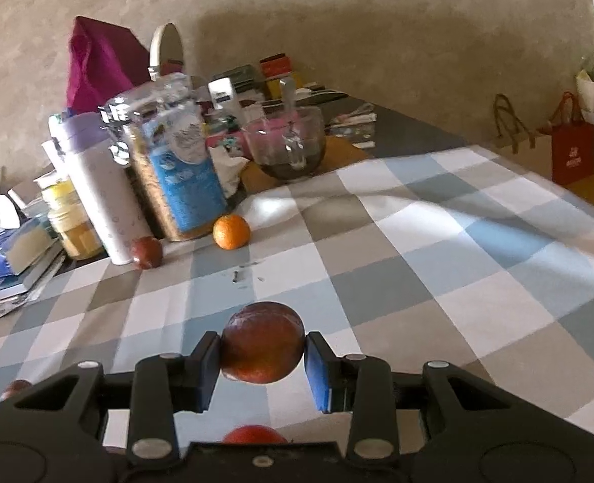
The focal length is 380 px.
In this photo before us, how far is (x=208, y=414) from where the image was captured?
0.213 m

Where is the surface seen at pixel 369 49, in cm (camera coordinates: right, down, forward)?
(31.4, -79.1, 140.8)

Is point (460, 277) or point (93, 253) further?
point (93, 253)

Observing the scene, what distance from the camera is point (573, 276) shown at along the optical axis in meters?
0.224

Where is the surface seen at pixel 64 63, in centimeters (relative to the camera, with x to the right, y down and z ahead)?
(-94.7, -75.0, 122.3)

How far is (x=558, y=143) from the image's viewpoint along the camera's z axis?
153.6 centimetres

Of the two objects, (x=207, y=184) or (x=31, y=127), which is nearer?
(x=207, y=184)

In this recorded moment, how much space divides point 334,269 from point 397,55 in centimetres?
143.5

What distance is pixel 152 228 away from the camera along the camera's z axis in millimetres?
456

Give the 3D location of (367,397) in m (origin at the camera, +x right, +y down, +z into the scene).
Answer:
(0.015, 0.033, 0.075)

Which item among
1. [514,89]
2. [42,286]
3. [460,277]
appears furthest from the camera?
[514,89]

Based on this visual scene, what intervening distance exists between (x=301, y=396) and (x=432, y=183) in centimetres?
29.3

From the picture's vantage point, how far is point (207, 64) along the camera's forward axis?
1349mm

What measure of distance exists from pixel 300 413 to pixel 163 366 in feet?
0.455

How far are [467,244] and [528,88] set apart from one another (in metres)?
1.809

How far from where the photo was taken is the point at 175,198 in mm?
408

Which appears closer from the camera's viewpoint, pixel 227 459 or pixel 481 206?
pixel 227 459

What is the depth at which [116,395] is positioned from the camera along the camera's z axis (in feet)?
0.263

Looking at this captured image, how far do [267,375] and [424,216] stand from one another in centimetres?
25.8

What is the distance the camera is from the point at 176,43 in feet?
2.461

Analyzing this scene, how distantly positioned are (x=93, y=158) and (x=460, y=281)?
1.276 feet

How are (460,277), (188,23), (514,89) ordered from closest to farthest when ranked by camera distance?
1. (460,277)
2. (188,23)
3. (514,89)

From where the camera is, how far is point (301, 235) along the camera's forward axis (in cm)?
38.0
